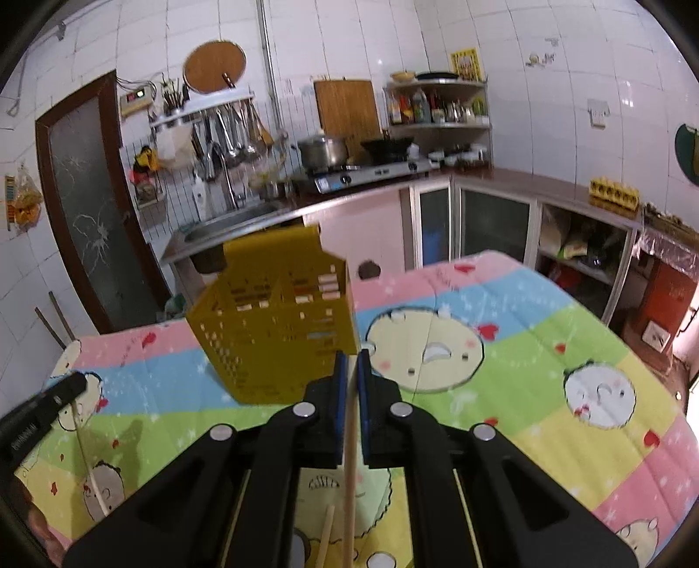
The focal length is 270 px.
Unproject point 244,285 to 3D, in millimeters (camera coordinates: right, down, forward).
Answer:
(-117, -2, 281)

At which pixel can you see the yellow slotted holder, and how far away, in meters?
(275, 332), 0.220 meters

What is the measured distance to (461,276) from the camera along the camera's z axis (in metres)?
0.41

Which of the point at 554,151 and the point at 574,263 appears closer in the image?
the point at 574,263

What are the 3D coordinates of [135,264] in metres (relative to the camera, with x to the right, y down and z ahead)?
(-1.296, -0.133, 1.237)

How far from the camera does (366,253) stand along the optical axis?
4.540ft

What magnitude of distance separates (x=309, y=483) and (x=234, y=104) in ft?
5.30

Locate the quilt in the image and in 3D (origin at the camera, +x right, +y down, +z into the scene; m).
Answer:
(503, 350), at (0.178, 0.074, 0.272)

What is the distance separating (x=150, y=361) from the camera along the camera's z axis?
1.116 ft

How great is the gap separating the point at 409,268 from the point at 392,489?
144.0 cm

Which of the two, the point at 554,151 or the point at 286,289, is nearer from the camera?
the point at 286,289

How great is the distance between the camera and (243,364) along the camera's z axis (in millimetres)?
241

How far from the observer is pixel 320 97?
1368mm

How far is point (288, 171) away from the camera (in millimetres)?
1462

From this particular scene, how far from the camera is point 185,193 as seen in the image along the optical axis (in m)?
1.24

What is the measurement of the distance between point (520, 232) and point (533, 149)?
73.3 cm

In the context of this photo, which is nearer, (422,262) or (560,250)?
(560,250)

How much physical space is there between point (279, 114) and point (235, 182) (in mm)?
483

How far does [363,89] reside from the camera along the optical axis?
1.47 m
